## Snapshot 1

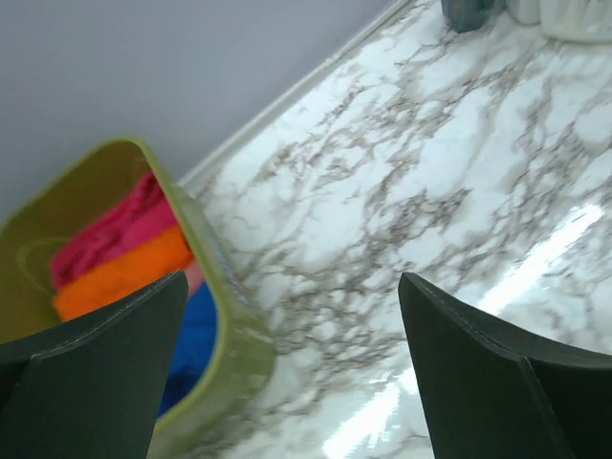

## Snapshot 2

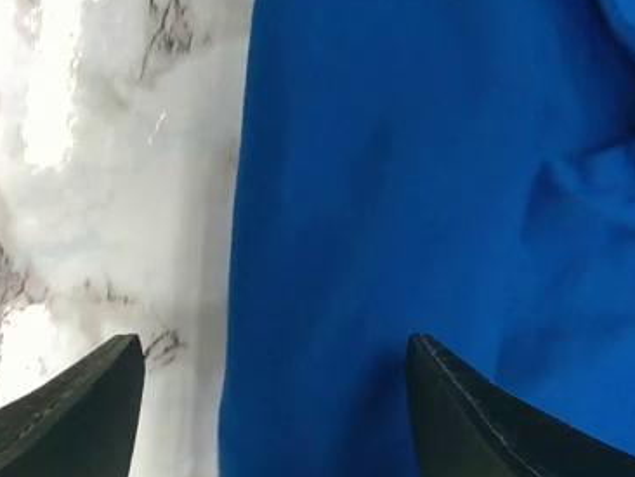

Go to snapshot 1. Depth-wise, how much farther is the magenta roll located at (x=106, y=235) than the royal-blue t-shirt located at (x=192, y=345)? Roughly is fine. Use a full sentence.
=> The magenta roll located at (x=106, y=235) is farther from the camera than the royal-blue t-shirt located at (x=192, y=345) by 13 cm.
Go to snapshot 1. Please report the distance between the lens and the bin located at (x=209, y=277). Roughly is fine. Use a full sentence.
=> Measured from the camera, the bin located at (x=209, y=277) is 35 cm away.
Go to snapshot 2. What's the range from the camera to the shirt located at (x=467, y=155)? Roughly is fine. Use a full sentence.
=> From where the picture was taken, the shirt located at (x=467, y=155) is about 18 cm away.
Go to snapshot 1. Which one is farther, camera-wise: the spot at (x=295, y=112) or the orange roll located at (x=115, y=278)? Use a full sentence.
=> Of the two, the spot at (x=295, y=112) and the orange roll located at (x=115, y=278), the farther is the spot at (x=295, y=112).
